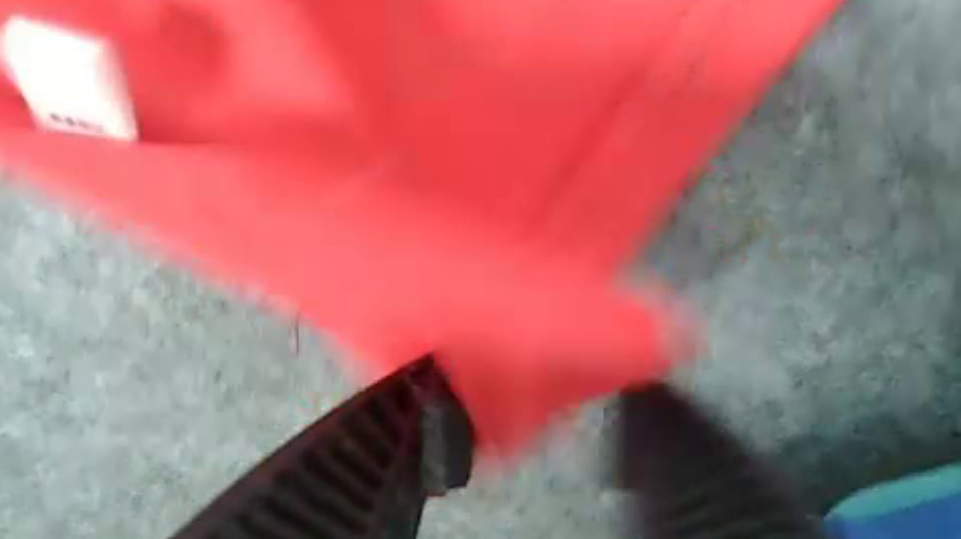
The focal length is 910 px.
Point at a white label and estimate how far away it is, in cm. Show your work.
Location: (67, 73)
Endpoints: (3, 64), (129, 96)
Apparent size = √((129 - 3)² + (96 - 64)²) = 130 px
Real size ≈ 2.2 cm
Depth = focal length × real size / apparent size = 910 × 2.2 / 130 = 15.4 cm
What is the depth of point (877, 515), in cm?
16.3
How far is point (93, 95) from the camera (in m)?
0.153
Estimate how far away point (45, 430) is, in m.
0.198
